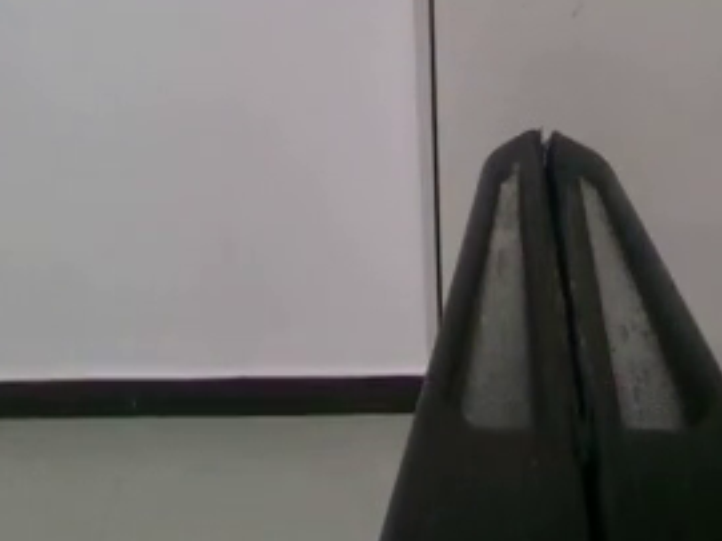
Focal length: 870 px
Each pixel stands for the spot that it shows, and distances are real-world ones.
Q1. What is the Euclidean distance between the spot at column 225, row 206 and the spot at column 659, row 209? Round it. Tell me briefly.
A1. Around 51 centimetres.

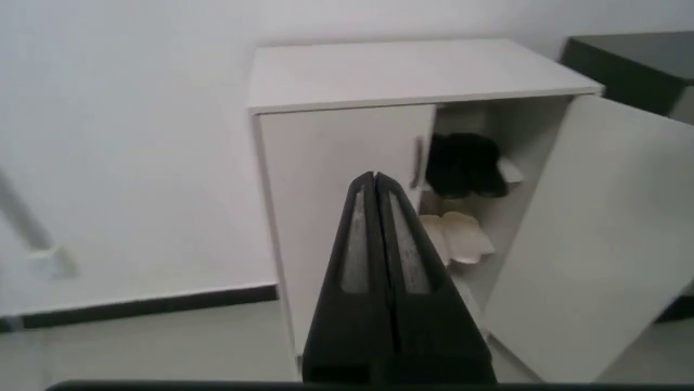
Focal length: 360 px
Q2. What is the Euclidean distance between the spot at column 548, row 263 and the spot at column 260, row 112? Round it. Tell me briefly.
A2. Around 58 centimetres.

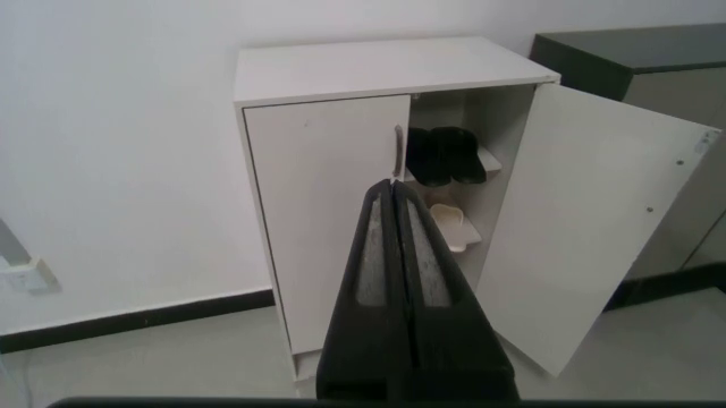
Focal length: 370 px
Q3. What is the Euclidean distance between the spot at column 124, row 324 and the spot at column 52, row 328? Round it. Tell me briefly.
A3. Around 17 centimetres.

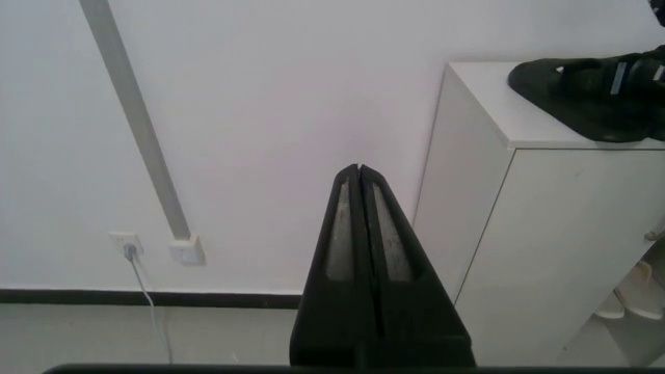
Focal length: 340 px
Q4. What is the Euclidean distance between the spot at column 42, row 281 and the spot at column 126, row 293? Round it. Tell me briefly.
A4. Around 24 centimetres.

